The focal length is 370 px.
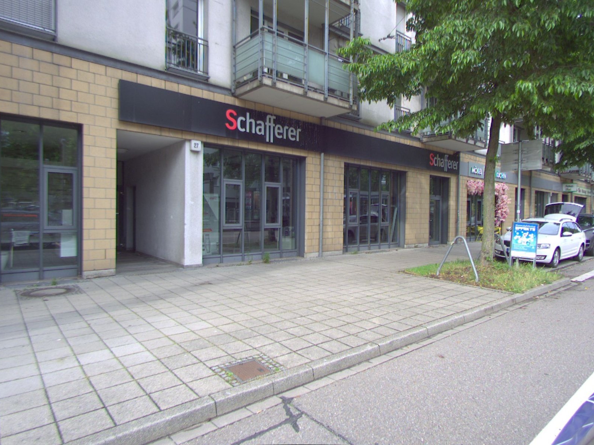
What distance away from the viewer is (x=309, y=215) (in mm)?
11196

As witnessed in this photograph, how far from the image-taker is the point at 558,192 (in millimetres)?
27040

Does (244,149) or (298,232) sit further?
(298,232)

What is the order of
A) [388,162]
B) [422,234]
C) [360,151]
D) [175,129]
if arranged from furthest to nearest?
[422,234]
[388,162]
[360,151]
[175,129]

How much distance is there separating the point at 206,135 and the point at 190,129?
468 mm

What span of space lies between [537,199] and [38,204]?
90.2 feet

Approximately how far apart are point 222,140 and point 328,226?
4337mm

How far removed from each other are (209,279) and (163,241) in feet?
9.73

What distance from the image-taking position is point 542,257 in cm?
1110

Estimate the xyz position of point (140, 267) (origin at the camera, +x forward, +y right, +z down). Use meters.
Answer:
(8.76, -3.69, 1.02)

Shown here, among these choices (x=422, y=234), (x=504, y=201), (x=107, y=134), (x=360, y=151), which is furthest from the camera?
(x=504, y=201)

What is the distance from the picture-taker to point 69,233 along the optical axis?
773cm

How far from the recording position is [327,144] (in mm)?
11414

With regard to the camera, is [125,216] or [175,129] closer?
[175,129]

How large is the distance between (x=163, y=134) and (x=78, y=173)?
1891mm

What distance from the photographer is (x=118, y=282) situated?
7.10 metres

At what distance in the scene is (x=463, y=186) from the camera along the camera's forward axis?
17.3 m

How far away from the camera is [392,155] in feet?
44.2

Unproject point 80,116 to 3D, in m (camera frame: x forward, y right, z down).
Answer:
(7.26, -4.23, -1.99)

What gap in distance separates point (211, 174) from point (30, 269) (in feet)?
38.0

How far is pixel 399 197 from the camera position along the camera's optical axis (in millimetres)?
14749

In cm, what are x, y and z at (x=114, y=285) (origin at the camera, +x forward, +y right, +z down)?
(683, -334, 111)

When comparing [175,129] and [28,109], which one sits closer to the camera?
[28,109]
